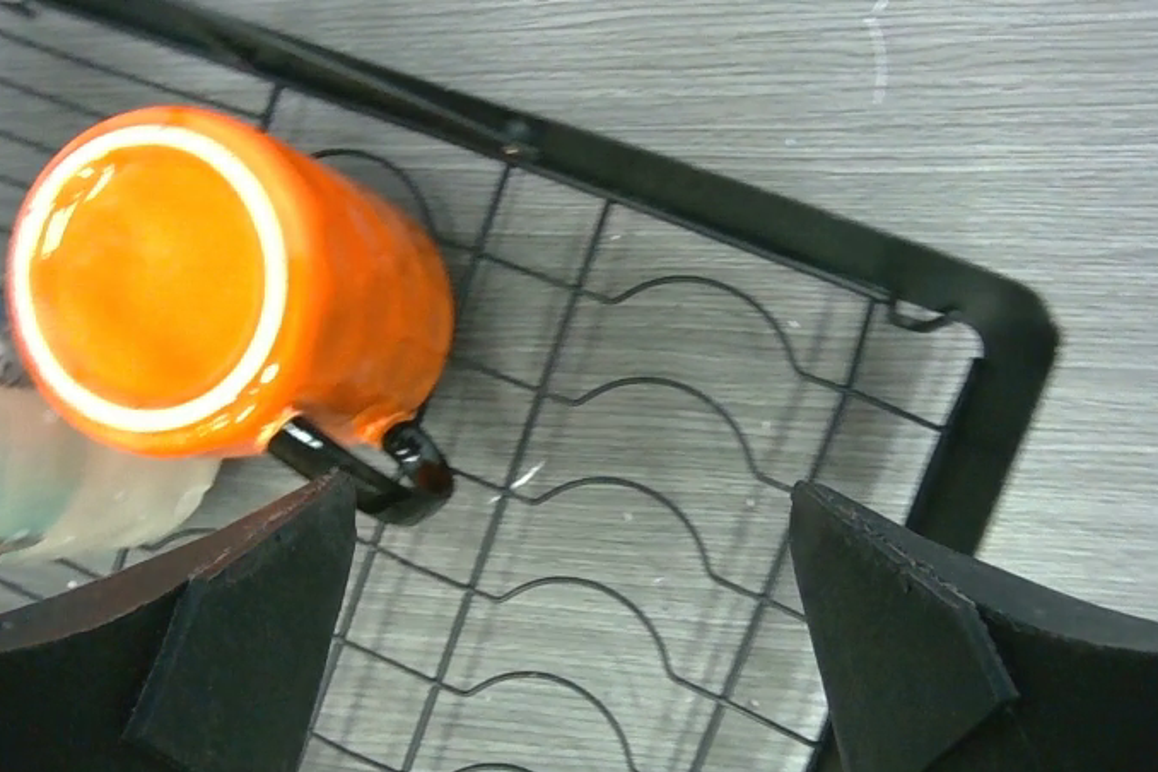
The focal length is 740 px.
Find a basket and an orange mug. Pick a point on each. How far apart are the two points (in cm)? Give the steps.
Basket: at (725, 349), depth ≈ 25.6 cm
Orange mug: at (228, 289), depth ≈ 16.5 cm
Gap across the image ≈ 12.9 cm
Depth gap = 25.6 - 16.5 = 9.1 cm
Distance = √(gap across the image² + depth gap²) = √(12.9² + 9.1²) = 15.8 cm
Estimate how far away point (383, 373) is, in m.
0.205
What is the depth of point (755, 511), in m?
0.256
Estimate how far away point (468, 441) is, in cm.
26.8
